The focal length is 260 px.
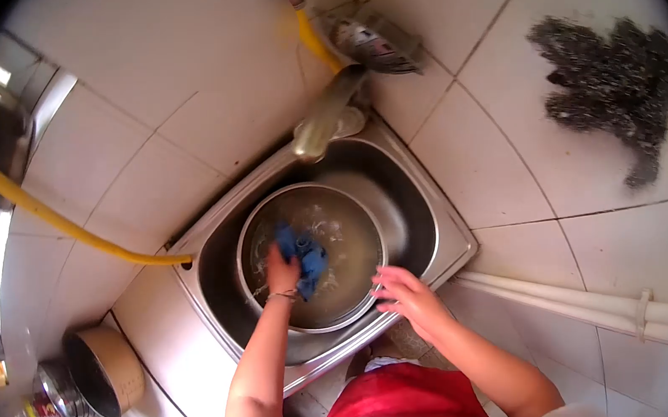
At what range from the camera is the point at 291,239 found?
532mm

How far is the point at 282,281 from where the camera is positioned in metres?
0.455

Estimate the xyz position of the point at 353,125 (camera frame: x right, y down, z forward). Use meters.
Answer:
(0.030, -0.129, 0.388)

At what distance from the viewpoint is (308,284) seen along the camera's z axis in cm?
49.8

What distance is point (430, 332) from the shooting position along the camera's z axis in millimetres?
325

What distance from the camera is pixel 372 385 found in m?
0.522

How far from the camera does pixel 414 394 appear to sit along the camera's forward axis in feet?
1.447

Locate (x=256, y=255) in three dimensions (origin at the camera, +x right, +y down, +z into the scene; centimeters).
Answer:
(-16.4, 9.8, 52.5)

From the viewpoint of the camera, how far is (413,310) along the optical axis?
0.341m

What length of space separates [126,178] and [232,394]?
417mm

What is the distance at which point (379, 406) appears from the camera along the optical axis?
0.436 metres

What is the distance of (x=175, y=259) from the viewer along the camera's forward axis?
0.444 metres

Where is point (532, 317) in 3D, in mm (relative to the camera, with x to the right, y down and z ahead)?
(499, 266, 465)
